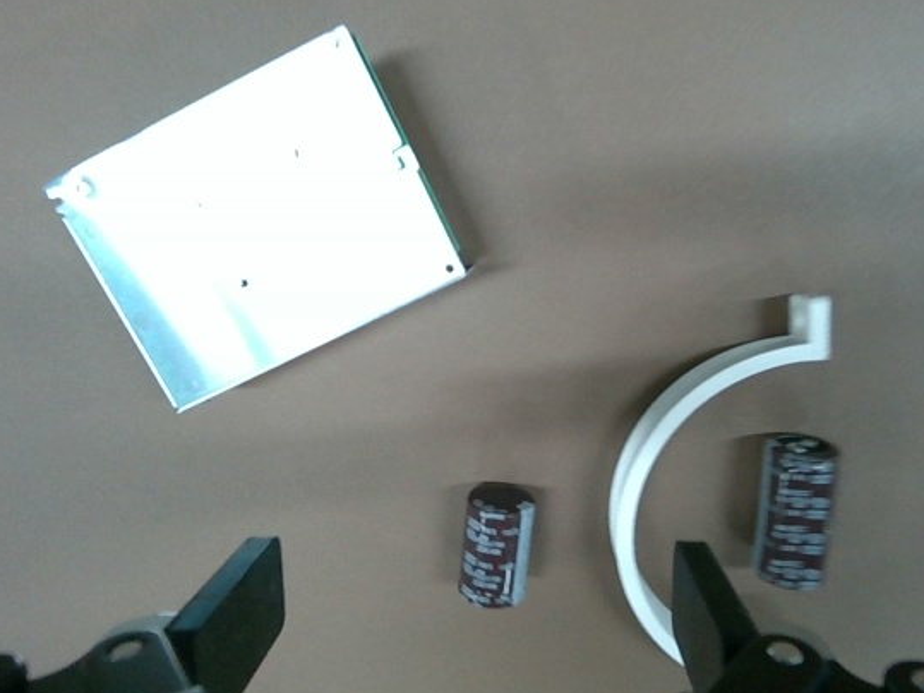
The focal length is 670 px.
From one end to the other, the capacitor near (501, 508) is roughly 0.052 m.
The real-world width of the capacitor near (501, 508) is close to 0.028 m.
Looking through the camera, the capacitor near (501, 508) is about 0.281 m away.
